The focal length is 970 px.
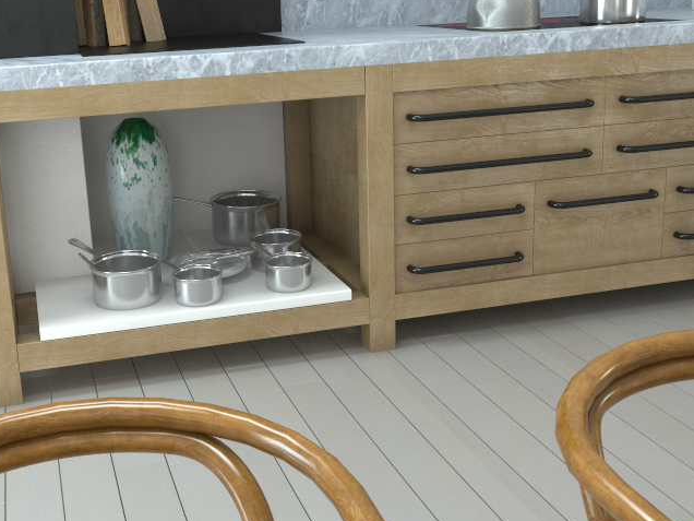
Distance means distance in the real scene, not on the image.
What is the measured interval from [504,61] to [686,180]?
2.68ft

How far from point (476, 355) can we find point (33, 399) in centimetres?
135

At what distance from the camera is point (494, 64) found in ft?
9.74

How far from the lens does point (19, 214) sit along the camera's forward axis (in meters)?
3.10

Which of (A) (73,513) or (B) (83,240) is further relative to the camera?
(B) (83,240)

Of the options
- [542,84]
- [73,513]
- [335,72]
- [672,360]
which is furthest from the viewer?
[542,84]

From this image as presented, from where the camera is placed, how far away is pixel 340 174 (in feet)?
11.3

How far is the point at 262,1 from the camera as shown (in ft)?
11.6

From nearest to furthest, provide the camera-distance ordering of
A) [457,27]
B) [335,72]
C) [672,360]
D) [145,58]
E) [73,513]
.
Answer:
1. [672,360]
2. [73,513]
3. [145,58]
4. [335,72]
5. [457,27]

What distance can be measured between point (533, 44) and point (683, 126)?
640 mm

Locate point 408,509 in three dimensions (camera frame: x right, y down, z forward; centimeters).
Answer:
(14, 56, 219)

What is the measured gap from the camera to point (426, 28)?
341 centimetres

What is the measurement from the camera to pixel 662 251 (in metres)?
3.37

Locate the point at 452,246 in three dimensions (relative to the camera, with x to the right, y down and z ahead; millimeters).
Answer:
(332, -45, 3095)

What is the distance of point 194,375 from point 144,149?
80 cm

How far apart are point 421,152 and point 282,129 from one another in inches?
37.7

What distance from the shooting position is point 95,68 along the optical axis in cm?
258

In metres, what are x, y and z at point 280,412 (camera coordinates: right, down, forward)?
(-0.18, 0.42, 2.68)

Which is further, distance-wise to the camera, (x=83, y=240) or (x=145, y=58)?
(x=83, y=240)

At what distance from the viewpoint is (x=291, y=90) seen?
2.78 m

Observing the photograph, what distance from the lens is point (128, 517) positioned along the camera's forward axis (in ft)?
7.12

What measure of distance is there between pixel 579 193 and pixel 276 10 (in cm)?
129

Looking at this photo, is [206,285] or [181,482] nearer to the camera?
[181,482]
